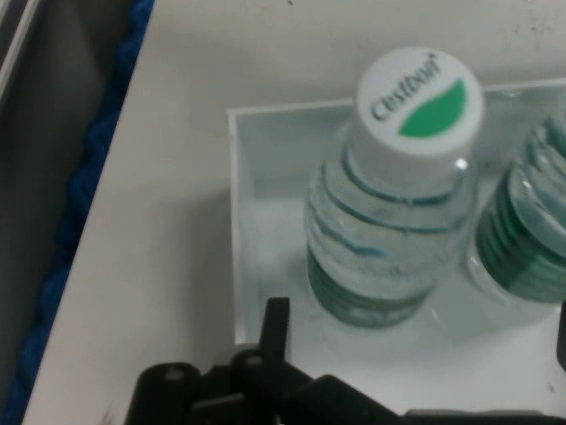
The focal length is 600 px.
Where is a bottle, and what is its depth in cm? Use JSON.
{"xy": [392, 197], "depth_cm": 20.5}
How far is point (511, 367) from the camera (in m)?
0.316
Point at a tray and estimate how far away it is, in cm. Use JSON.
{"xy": [470, 353], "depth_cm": 31.9}
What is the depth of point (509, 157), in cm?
35.6
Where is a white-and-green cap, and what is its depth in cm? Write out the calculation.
Location: (418, 113)
Endpoints: (399, 186), (433, 50)
Size in pixels = √((433 − 399)² + (186 − 50)²) = 140 px
Physical size ≈ 4.6 cm
Depth = focal length × physical size ÷ size in pixels = 600 × 4.6 ÷ 140 = 19.7 cm
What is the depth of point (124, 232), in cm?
35.0
